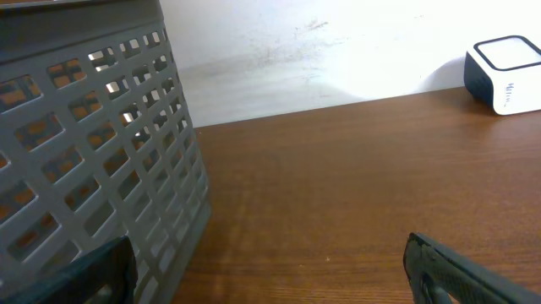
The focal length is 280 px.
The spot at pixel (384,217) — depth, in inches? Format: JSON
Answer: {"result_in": 12.4}
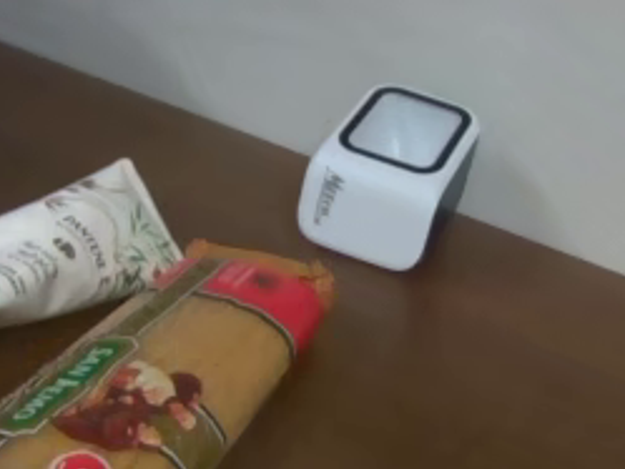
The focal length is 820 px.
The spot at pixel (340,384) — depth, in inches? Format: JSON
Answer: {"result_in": 16.8}
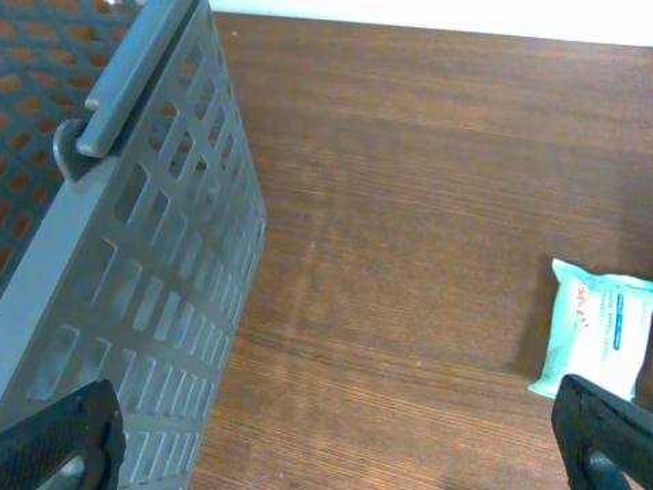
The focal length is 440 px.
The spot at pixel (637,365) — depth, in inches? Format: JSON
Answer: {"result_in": 12.5}
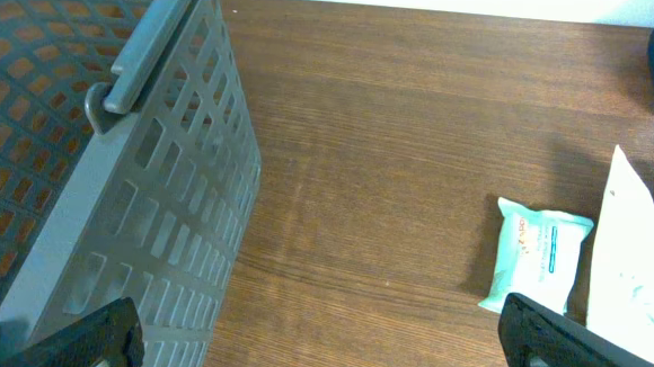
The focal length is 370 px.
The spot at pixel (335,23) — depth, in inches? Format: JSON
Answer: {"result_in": 21.6}
